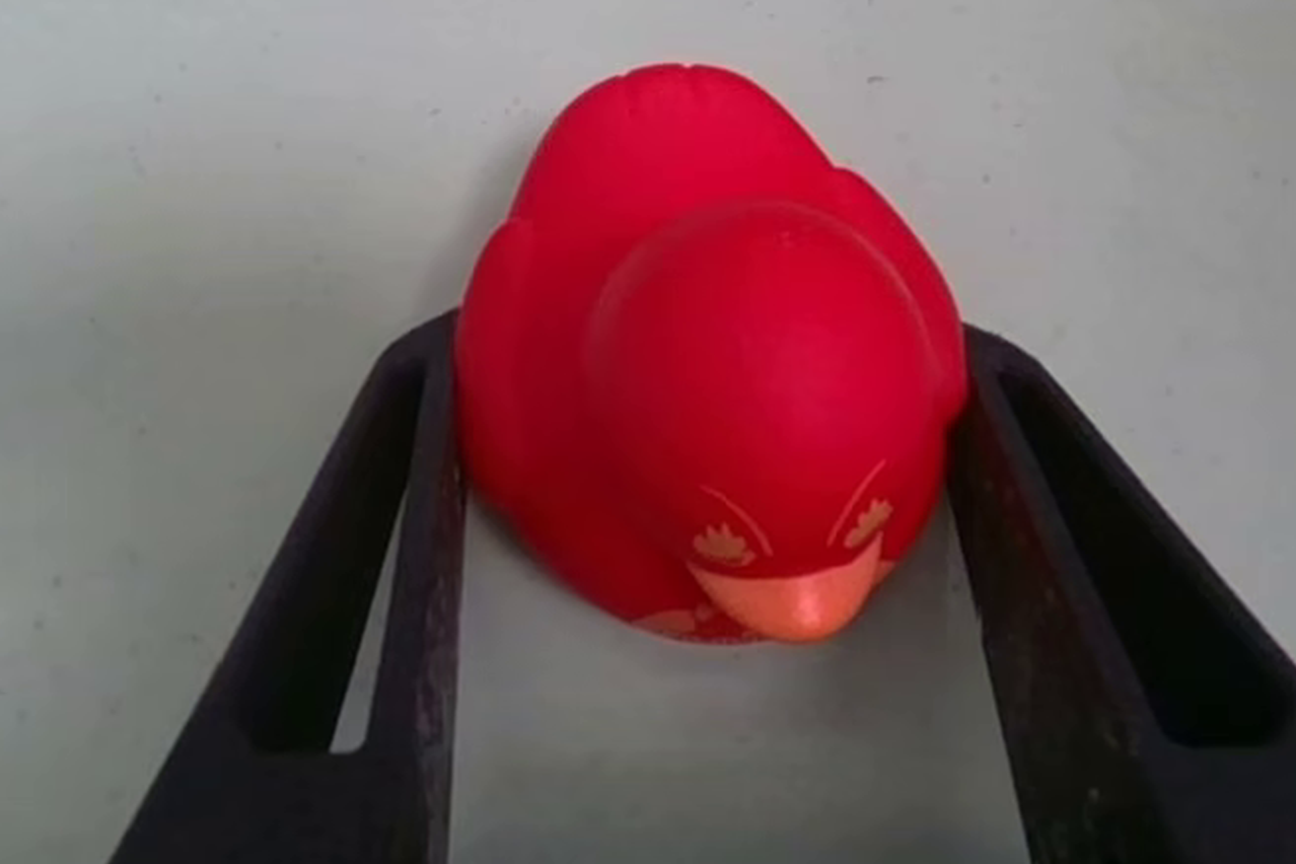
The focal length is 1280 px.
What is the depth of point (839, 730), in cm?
10.8
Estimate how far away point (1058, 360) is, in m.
0.118
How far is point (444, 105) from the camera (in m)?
0.129
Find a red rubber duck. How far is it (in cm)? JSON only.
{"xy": [709, 316], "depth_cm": 10.1}
